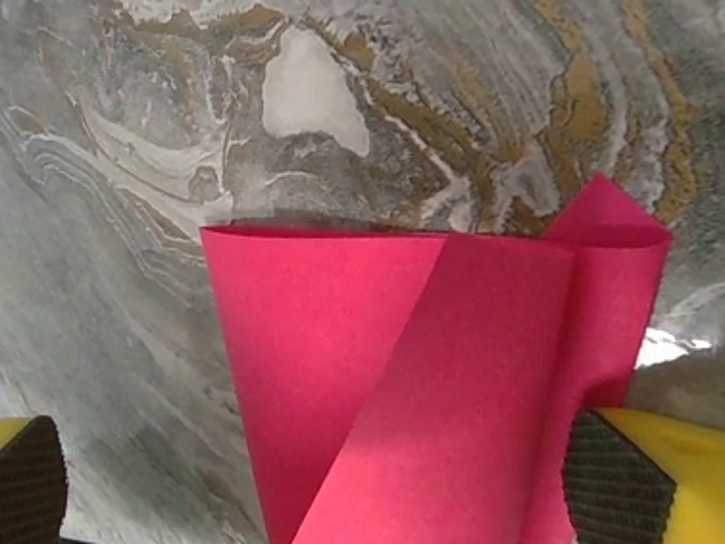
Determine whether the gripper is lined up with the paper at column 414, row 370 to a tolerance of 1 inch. Yep
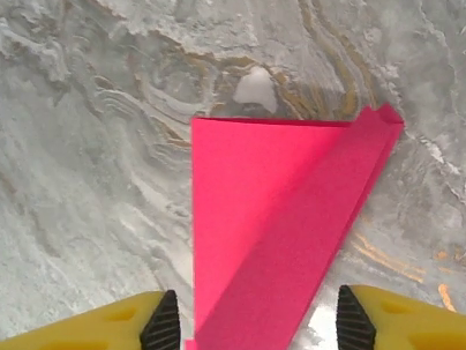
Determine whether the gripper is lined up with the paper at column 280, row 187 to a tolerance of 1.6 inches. Yep
